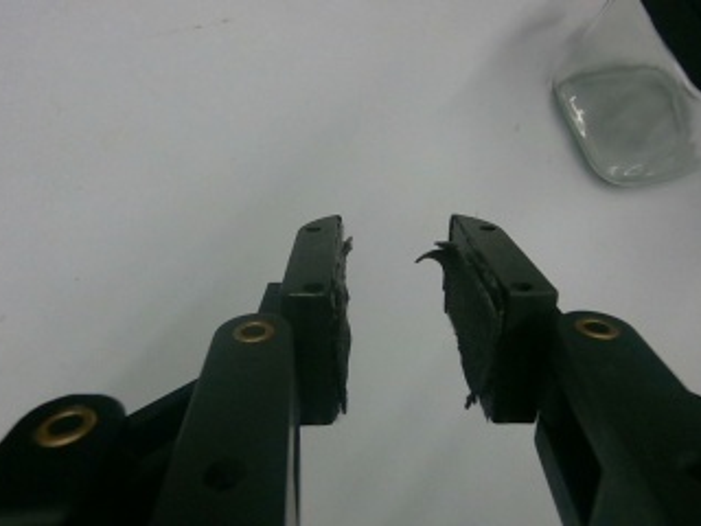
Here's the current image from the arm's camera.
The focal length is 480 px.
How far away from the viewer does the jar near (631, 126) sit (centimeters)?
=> 24.4 centimeters
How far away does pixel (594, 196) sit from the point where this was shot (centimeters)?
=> 22.9 centimeters
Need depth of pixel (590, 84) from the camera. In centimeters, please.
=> 25.1 centimeters
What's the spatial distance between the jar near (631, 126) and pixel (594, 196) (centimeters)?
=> 5.0 centimeters
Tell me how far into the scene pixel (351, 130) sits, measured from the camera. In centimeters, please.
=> 22.6 centimeters
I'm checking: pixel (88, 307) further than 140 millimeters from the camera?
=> Yes
